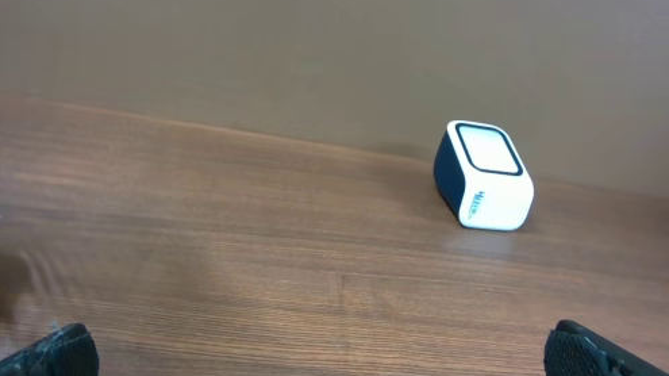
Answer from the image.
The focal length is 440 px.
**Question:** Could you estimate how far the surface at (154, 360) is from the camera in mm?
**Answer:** 278 mm

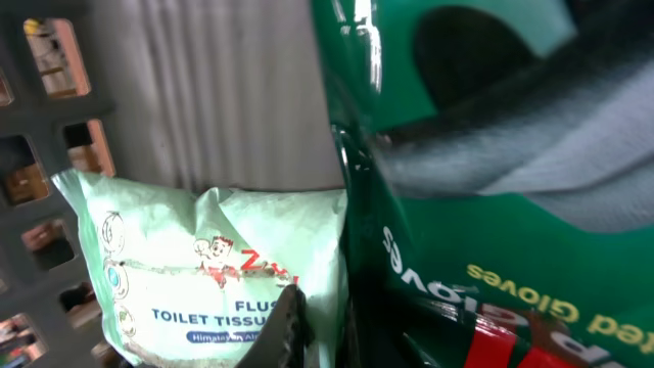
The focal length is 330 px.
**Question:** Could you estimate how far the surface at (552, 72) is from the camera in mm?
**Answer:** 61 mm

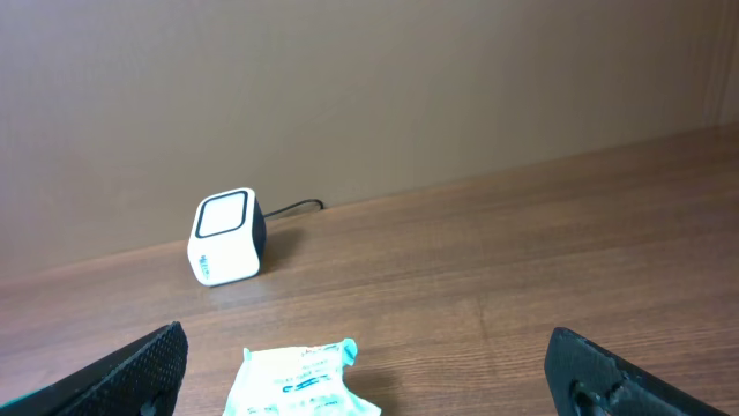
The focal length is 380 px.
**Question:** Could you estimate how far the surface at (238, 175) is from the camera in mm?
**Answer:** 619 mm

